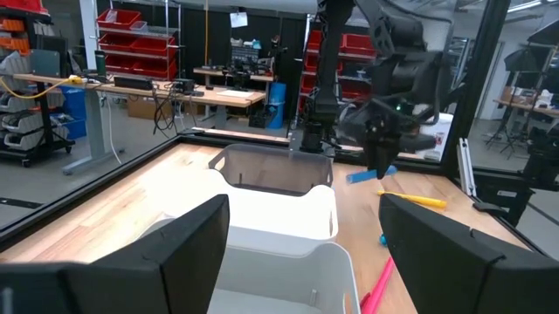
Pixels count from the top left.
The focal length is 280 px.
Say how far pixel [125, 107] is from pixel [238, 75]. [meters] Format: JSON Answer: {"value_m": 2.056}
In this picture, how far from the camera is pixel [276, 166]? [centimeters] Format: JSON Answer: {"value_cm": 55.8}
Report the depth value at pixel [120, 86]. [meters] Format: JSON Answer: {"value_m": 2.055}
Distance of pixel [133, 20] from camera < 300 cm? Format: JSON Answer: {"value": false}
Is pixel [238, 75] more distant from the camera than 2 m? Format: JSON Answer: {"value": true}
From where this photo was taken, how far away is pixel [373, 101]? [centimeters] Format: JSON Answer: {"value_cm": 47.0}
